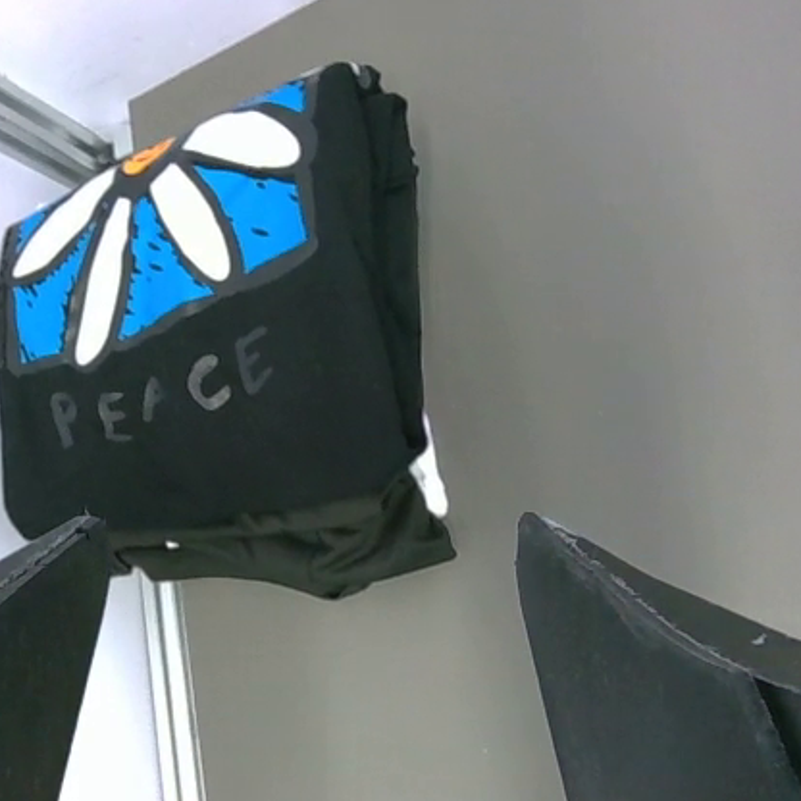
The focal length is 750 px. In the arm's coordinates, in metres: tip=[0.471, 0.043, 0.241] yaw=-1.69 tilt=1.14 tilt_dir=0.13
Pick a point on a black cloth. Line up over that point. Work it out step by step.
Black cloth: pixel (326, 551)
Going straight down, the gripper lands at: (543, 563)
Offset right in the image ~ -0.092 m
Offset up in the image ~ 0.007 m
Image right, in the arm's axes = (cos(yaw), sin(yaw)) = (cos(-1.69), sin(-1.69)) = (-0.119, -0.993)
Image up, in the arm's axes = (-sin(yaw), cos(yaw)) = (0.993, -0.119)
Move = offset right * image right + offset up * image up = -0.092 * (-0.119, -0.993) + 0.007 * (0.993, -0.119) = (0.018, 0.091) m
New position = tip + move = (0.471, 0.043) + (0.018, 0.091) = (0.489, 0.134) m
Distance to move = sqrt(0.018**2 + 0.091**2) = 0.093 m
Lined up before the move (within 0.02 m)? 0.093 >= 0.02, so no
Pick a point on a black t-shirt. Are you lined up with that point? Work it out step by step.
Black t-shirt: pixel (206, 314)
Going straight down, the gripper lands at: (543, 563)
Offset right in the image ~ -0.126 m
Offset up in the image ~ 0.113 m
Image right, in the arm's axes = (cos(yaw), sin(yaw)) = (cos(-1.69), sin(-1.69)) = (-0.119, -0.993)
Image up, in the arm's axes = (-sin(yaw), cos(yaw)) = (0.993, -0.119)
Move = offset right * image right + offset up * image up = -0.126 * (-0.119, -0.993) + 0.113 * (0.993, -0.119) = (0.127, 0.112) m
New position = tip + move = (0.471, 0.043) + (0.127, 0.112) = (0.598, 0.155) m
Distance to move = sqrt(0.127**2 + 0.112**2) = 0.169 m
Lined up (within 0.02 m)? 0.169 >= 0.02, so no
